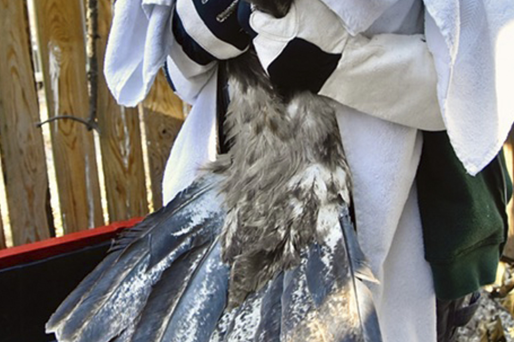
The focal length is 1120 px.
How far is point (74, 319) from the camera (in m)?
1.58
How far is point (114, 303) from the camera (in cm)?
157.3
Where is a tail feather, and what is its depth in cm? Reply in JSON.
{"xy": [179, 335], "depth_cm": 149.8}
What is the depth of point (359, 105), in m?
1.48
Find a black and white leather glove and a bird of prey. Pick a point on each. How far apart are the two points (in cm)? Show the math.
Black and white leather glove: pixel (347, 63), depth ~ 144.6 cm
Bird of prey: pixel (237, 244), depth ~ 156.1 cm
Offset in the image plane ~ 28.2 cm
Depth offset = 156.1 - 144.6 = 11.5 cm
Straight-line distance = sqrt(offset in the image plane**2 + depth offset**2) = sqrt(28.2**2 + 11.5**2) = 30.5 cm
